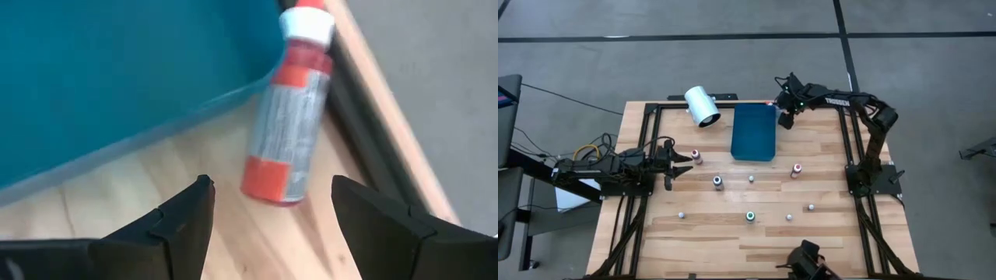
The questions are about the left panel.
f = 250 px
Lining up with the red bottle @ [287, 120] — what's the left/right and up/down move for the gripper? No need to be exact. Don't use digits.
One centimetre to the right and two centimetres up.
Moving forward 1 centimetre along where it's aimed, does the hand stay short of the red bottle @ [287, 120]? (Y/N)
Y.
